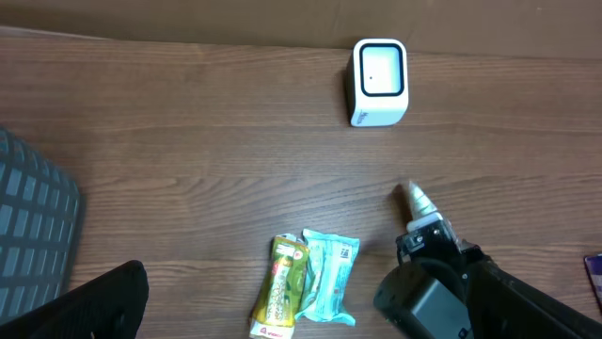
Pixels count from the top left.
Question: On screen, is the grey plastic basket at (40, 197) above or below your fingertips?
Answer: Above.

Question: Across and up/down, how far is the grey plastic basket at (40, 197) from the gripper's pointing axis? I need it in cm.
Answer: left by 28.4 and down by 9.8

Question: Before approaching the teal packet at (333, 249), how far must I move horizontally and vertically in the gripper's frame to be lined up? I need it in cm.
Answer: right by 4.4 and down by 22.8

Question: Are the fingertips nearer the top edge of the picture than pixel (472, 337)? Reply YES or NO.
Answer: YES.

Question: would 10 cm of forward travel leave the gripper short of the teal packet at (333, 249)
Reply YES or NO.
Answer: YES.

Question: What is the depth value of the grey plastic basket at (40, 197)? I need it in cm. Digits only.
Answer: 32.8

